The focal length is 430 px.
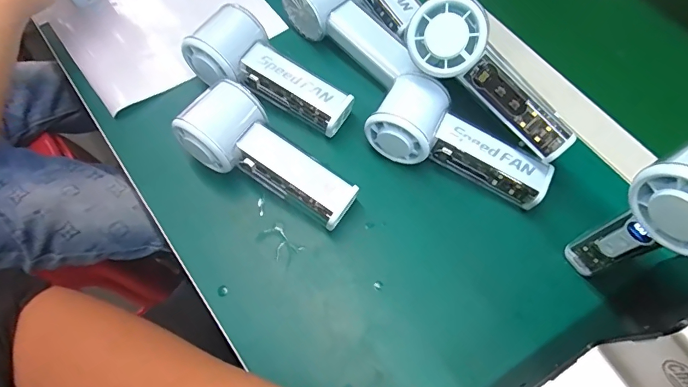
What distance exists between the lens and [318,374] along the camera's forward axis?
1.037 ft

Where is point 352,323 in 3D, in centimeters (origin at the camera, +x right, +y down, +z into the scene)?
(0.6, 10.0, 32.9)

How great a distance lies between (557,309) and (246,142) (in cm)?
27.6

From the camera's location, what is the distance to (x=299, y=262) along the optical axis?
0.348 metres

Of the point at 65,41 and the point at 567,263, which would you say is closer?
the point at 567,263

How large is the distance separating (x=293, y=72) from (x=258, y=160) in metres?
0.089

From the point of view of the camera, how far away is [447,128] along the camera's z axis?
35.2 cm

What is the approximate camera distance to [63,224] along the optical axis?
0.520 m

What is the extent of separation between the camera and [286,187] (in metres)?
0.347

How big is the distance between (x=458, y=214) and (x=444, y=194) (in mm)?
21

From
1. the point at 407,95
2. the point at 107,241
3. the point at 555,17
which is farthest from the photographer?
the point at 555,17

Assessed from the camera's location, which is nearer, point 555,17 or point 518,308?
point 518,308

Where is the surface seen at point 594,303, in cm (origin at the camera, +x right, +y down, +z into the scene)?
(19.2, 8.5, 32.9)

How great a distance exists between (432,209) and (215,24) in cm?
25.1

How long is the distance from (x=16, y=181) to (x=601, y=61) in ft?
2.686

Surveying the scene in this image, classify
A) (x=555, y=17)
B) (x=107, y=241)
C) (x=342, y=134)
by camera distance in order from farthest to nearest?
(x=555, y=17), (x=107, y=241), (x=342, y=134)

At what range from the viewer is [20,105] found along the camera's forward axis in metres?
0.654

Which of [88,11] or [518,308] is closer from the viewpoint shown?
[518,308]

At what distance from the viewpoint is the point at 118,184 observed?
1.830 feet

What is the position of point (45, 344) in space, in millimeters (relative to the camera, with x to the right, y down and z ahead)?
(-174, 88, 250)

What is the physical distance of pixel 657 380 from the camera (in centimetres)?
23.6

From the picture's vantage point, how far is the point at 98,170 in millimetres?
564

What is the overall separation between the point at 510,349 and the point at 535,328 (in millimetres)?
26
